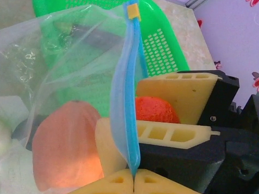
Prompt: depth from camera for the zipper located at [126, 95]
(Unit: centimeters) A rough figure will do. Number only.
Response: 9

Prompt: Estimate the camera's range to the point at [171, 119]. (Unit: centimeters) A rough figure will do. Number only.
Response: 15

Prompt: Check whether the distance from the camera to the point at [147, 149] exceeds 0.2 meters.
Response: Nope.

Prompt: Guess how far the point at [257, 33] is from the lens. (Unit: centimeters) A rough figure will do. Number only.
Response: 67

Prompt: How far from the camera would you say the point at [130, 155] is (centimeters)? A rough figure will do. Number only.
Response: 8

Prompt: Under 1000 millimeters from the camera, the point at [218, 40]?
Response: Yep.

